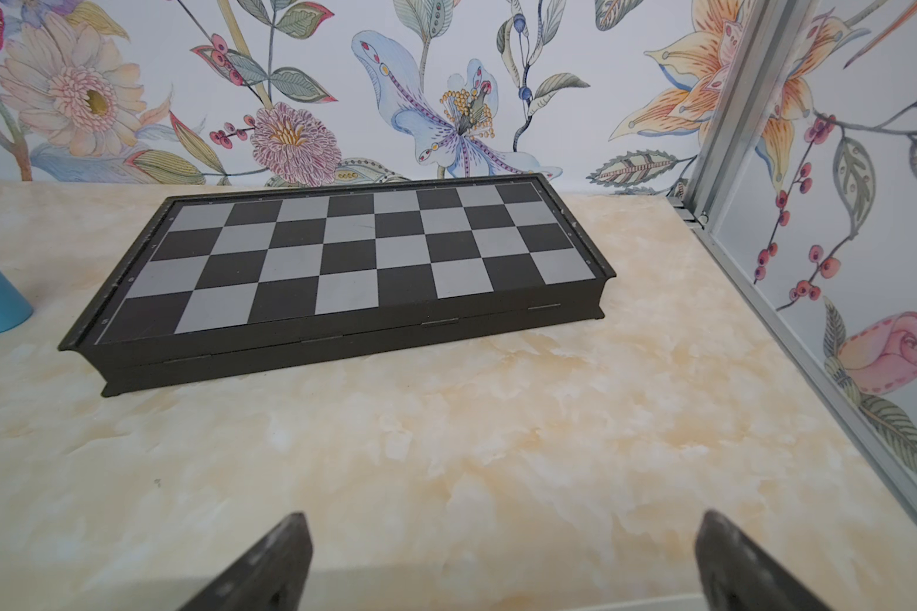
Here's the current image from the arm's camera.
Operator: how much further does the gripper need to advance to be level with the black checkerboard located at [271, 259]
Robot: 7.4 inches.
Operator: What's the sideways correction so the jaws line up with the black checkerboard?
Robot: 6.2 inches left.
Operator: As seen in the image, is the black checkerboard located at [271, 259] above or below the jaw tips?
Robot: Above.
